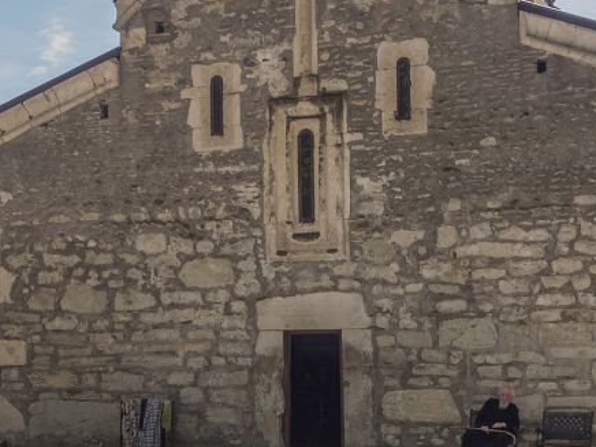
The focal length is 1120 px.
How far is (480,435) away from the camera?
14.0 metres

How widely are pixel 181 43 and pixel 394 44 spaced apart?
2999 millimetres

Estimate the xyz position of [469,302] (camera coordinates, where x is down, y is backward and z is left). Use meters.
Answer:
(0.99, -14.56, -2.14)

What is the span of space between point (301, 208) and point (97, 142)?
3.09 metres

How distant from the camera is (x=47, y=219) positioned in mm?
15698

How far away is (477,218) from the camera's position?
14622 mm

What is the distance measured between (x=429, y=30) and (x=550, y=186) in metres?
2.57

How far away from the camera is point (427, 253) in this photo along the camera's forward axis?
14.7 metres

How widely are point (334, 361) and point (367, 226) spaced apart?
2.44 metres

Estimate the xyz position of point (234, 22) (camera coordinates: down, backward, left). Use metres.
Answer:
(-2.82, -15.61, 0.89)

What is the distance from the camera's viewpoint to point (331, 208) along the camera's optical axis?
49.3 feet

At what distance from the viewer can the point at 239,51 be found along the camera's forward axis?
15558 millimetres

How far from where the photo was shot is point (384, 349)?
14.8 metres

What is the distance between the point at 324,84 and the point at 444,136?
5.74ft

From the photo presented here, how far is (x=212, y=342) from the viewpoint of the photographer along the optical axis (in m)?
15.1

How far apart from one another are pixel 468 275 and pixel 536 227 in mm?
1027

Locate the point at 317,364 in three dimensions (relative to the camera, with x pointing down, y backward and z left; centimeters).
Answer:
(202, -1633, -27)

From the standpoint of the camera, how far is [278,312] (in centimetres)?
1501
